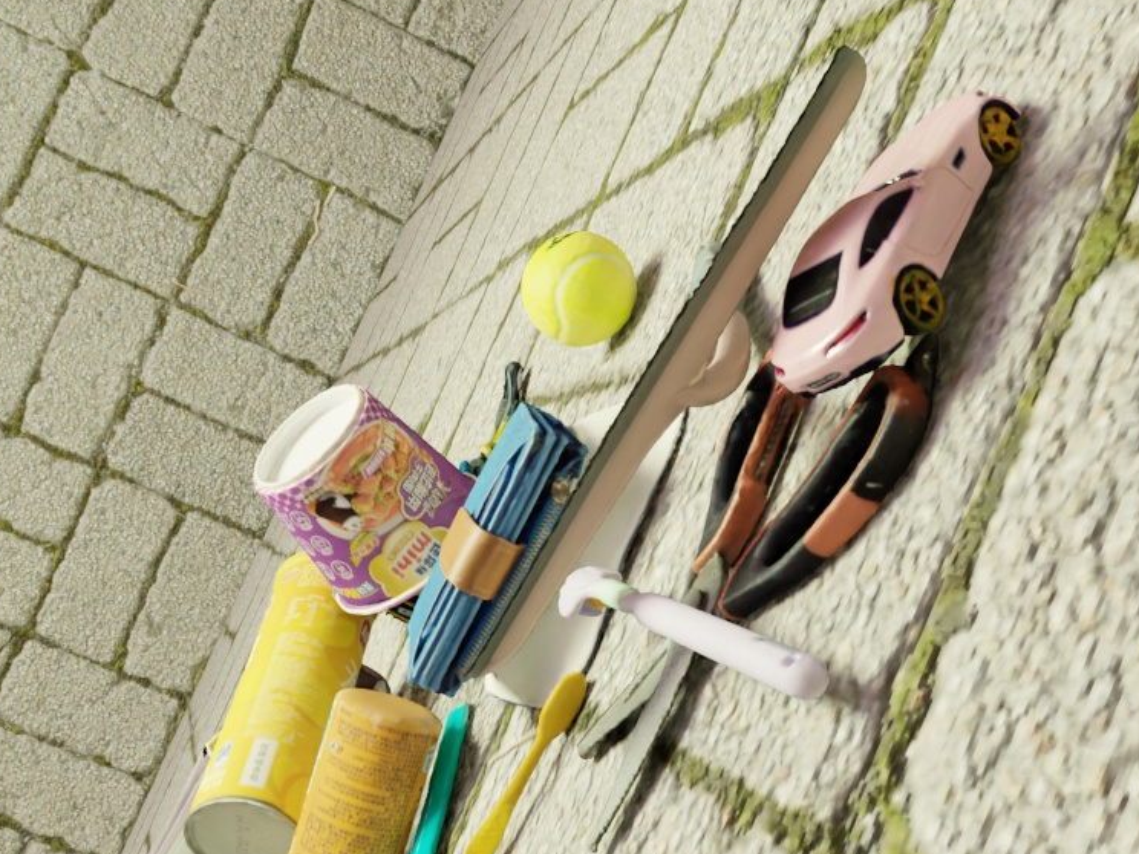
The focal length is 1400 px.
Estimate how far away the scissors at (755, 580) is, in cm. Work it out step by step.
Opposite edges: (938, 364), (595, 825)
True span across the line of sight: about 20.4 cm
Span in pixels = sqrt((938 - 595)^2 + (825 - 364)^2) = 575 px
Distance from the camera = focal length * true span / span in pixels = 1400 * 20.4 / 575 = 49.7 cm
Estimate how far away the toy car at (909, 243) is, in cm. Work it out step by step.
Opposite edges: (958, 96), (820, 393)
True span across the line of sight: about 10.4 cm
Span in pixels = sqrt((958 - 820)^2 + (393 - 96)^2) = 327 px
Distance from the camera = focal length * true span / span in pixels = 1400 * 10.4 / 327 = 44.5 cm
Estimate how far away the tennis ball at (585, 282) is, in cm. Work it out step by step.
Opposite edges: (519, 287), (637, 287)
True span across the line of sight: about 6.7 cm
Span in pixels = 637 - 519 = 118 px
Distance from the camera = focal length * true span / span in pixels = 1400 * 6.7 / 118 = 79.5 cm
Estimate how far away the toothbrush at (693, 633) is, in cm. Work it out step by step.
Opposite edges: (561, 585), (829, 680)
True span across the line of sight: about 9.6 cm
Span in pixels = sqrt((829 - 561)^2 + (680 - 585)^2) = 284 px
Distance from the camera = focal length * true span / span in pixels = 1400 * 9.6 / 284 = 47.3 cm
